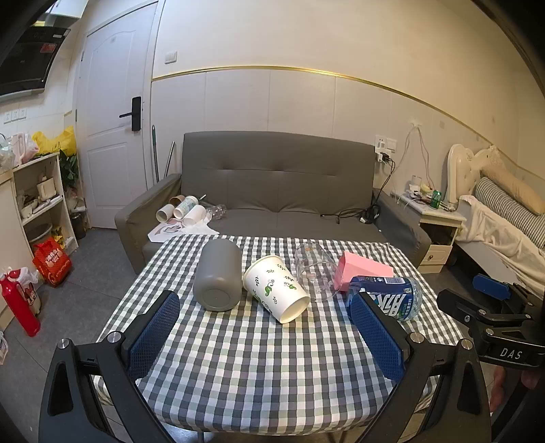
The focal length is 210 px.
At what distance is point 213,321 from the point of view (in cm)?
27.0

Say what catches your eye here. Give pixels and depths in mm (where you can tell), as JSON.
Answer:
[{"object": "cut blue-labelled plastic bottle cup", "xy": [388, 300], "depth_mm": 240}, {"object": "grey cup", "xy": [218, 274], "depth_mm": 269}, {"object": "grey sofa", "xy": [272, 191], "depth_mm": 1163}, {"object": "clear glass cup", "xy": [315, 269]}, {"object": "pink box", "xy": [364, 270], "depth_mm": 306}, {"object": "checked table", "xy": [259, 368], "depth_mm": 210}]

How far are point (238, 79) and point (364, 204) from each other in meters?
1.082

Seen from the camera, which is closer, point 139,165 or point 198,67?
point 198,67

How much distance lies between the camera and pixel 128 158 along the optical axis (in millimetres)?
1233

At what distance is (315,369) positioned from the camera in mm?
208

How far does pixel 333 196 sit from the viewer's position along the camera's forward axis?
115.3 cm

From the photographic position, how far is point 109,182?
131.8cm

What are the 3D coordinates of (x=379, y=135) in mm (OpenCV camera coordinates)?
(737, -632, 1098)

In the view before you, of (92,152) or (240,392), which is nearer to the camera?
(240,392)

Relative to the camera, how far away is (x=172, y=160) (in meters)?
1.242

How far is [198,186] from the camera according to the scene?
1173 mm

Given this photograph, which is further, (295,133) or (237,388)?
(295,133)

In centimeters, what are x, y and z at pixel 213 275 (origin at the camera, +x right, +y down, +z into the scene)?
(-6.8, 5.5, 26.6)

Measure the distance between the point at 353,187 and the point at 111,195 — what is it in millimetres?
1794

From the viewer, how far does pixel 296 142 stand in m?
1.085

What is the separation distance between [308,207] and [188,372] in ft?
3.566

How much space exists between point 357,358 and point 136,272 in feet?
3.226
